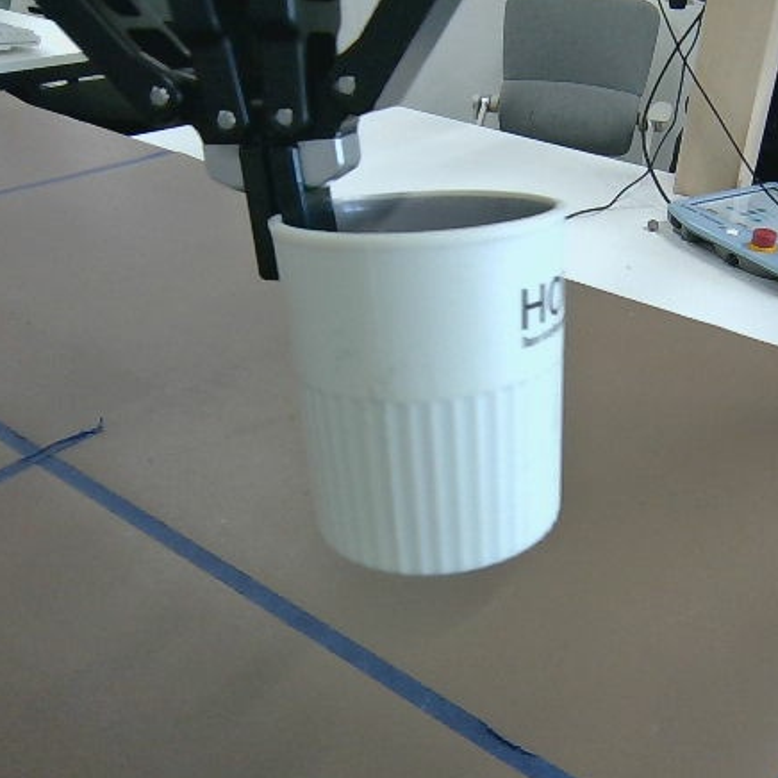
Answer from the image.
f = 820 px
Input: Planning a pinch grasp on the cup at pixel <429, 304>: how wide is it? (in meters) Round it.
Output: About 0.08 m.
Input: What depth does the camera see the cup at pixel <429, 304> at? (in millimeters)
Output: About 220 mm.
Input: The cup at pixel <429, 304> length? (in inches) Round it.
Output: About 5 in.
